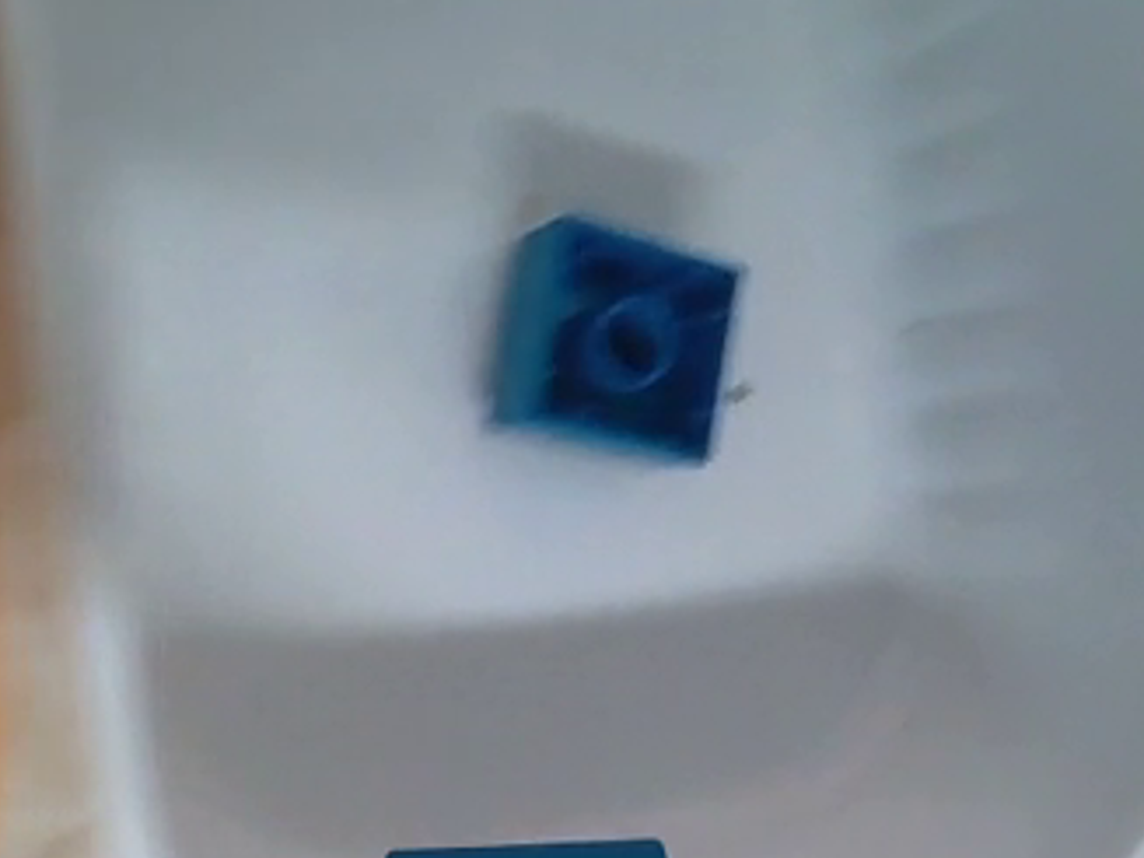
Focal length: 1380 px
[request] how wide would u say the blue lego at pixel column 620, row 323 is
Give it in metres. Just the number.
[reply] 0.034
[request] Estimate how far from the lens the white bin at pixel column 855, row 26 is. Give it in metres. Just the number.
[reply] 0.244
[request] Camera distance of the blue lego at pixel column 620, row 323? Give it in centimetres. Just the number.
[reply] 20.9
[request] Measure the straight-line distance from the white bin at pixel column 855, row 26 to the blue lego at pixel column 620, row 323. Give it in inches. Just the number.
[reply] 3.2
